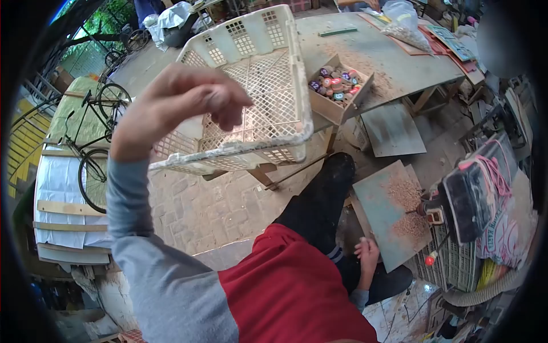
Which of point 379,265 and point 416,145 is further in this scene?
point 416,145

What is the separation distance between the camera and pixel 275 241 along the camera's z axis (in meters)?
0.47

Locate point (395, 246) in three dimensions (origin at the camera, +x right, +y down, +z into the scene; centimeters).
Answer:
(41.4, 26.7, 47.3)

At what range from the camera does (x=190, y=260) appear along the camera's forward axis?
0.22 meters

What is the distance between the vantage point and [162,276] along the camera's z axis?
0.14 m

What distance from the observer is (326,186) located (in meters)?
0.56

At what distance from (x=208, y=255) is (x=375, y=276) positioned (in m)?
1.04

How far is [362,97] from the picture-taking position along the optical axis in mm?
424

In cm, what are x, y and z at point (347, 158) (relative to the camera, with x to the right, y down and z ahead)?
(25.5, -4.7, 61.2)

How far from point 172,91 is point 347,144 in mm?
1193

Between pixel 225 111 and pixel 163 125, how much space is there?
0.06 m

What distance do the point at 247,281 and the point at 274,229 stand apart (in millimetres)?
346

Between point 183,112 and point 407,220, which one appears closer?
point 183,112

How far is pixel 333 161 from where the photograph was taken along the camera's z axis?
61.5 centimetres

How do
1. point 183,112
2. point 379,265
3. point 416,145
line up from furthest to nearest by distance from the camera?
point 416,145 > point 379,265 > point 183,112

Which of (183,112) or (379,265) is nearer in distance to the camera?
(183,112)

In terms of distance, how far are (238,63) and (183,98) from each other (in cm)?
51.2

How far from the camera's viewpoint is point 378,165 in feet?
3.40

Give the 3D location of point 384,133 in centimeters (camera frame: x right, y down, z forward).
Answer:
(59.1, -20.6, 82.6)

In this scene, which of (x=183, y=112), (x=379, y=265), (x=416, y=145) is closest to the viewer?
(x=183, y=112)

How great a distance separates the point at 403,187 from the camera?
1.715ft

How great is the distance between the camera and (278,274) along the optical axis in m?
0.22

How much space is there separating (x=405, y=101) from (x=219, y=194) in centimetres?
145.2
